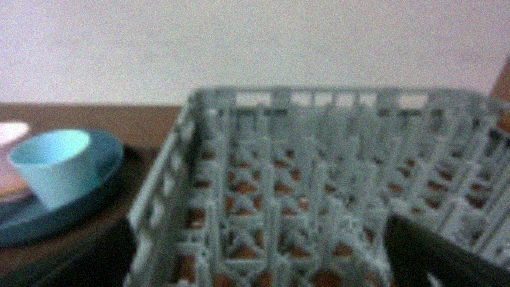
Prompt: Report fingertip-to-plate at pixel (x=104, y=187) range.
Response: Around 10.8 inches.

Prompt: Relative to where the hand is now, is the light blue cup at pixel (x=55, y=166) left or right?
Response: Left.

